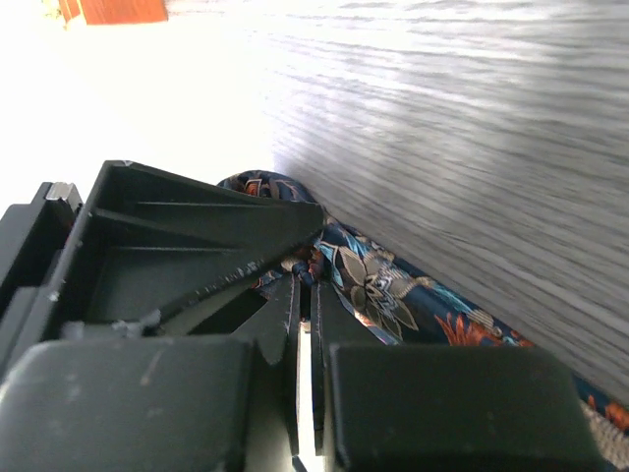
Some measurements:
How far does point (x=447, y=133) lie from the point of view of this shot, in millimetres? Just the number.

94

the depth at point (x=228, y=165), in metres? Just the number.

0.239

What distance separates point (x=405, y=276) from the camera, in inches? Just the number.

4.6

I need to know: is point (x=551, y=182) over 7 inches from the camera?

no

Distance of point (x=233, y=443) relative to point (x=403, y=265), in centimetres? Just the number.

9.2

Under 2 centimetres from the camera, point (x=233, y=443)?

no

